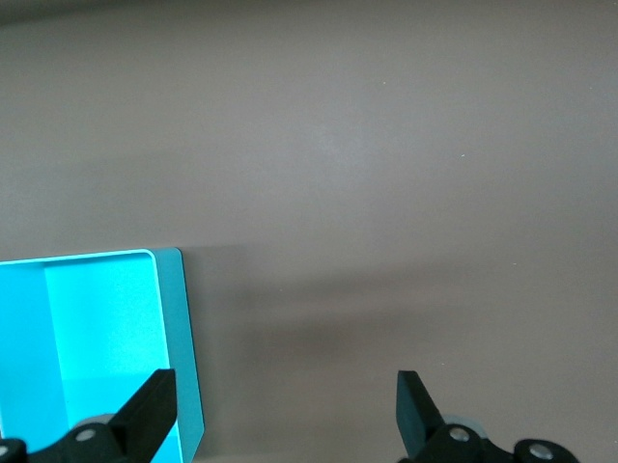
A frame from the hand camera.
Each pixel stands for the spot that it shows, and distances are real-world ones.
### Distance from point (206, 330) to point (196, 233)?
About 149 millimeters apart.

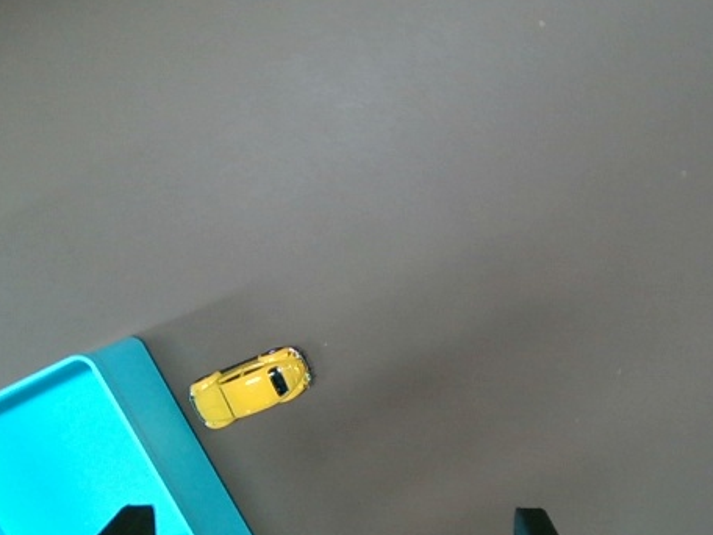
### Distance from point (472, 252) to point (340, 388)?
About 172 millimeters apart.

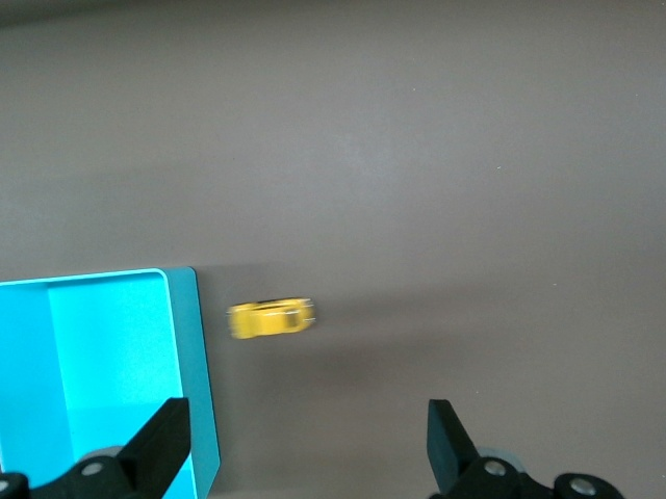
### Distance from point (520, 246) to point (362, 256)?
About 211 millimeters apart.

